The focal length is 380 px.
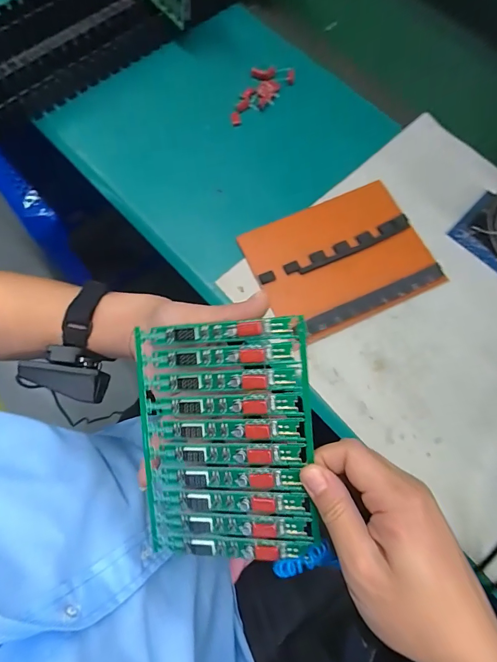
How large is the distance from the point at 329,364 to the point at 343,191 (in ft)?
0.625

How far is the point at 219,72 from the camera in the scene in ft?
1.452

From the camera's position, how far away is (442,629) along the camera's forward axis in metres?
0.185

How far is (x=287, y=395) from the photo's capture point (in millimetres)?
248

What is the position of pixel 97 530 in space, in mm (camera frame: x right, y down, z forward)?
(-116, 153, 290)

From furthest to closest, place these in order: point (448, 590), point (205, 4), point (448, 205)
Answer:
point (205, 4) → point (448, 205) → point (448, 590)

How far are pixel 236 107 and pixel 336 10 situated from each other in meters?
0.212

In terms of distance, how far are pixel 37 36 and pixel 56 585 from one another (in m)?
0.575

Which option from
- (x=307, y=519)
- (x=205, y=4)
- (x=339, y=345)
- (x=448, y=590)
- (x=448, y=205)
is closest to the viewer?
(x=448, y=590)

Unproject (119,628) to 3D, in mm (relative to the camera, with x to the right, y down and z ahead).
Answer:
(-87, 200, 253)

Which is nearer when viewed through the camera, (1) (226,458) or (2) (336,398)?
(1) (226,458)

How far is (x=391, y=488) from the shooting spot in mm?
218

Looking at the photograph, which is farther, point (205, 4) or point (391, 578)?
point (205, 4)

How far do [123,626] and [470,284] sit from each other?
408 millimetres

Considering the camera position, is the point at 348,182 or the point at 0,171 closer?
the point at 348,182

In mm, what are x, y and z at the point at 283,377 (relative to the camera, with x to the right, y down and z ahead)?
(23, 31, 248)

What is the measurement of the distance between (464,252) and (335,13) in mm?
364

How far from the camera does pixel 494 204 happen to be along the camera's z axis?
0.346 m

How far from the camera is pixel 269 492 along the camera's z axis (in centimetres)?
25.6

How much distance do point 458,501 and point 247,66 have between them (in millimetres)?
503

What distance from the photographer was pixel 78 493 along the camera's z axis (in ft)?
0.970

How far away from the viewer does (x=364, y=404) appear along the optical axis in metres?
0.339

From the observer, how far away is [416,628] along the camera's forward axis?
19.2 centimetres
